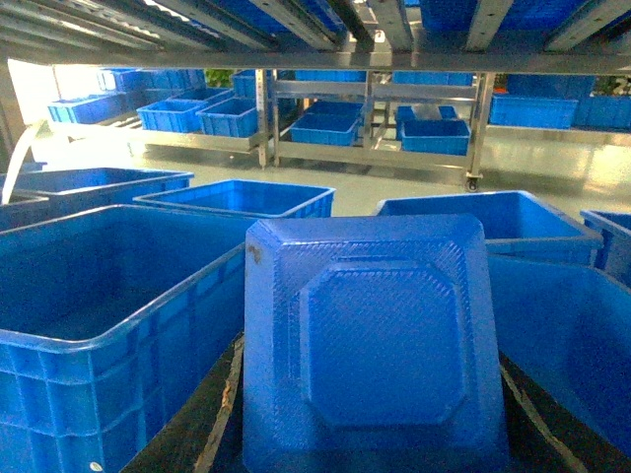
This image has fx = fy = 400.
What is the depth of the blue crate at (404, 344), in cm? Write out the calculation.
Actual size: about 4.3 cm
Edges: (245, 344), (495, 344)
Apparent size = 495 - 245 = 250 px
Distance = focal length * actual size / apparent size = 400 * 4.3 / 250 = 6.9 cm
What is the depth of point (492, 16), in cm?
60.3
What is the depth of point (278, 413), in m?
0.063
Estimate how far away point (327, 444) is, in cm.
6.3
